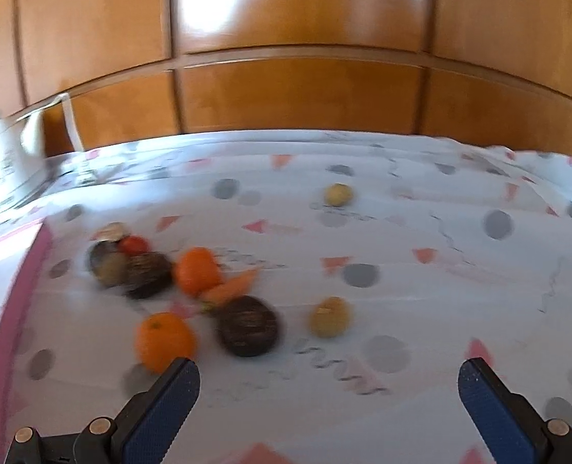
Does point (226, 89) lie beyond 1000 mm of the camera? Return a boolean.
False
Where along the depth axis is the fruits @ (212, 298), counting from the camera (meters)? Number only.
0.201
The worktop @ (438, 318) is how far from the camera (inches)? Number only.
7.7
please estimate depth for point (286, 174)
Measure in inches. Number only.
14.4
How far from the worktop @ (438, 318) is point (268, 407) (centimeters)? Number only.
13.0
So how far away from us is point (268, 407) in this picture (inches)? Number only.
6.0
